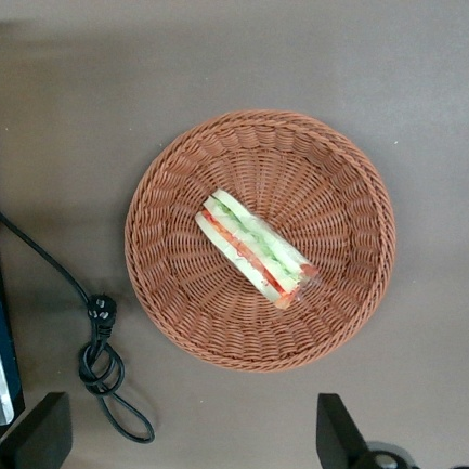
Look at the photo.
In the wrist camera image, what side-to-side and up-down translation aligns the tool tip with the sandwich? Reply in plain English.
The sideways and vertical offset from the gripper's axis to the sandwich is 1.7 inches right and 1.0 inches up.
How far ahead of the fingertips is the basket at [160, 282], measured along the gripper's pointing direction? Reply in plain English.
To be level with the basket, the gripper must still advance 13.3 inches.
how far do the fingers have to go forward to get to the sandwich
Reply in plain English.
Along the gripper's pointing direction, the sandwich lies ahead of the fingertips by 10.4 inches.
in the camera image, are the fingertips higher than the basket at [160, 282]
No.
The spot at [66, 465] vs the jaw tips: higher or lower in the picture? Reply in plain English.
In the picture, the spot at [66, 465] appears lower than the jaw tips.
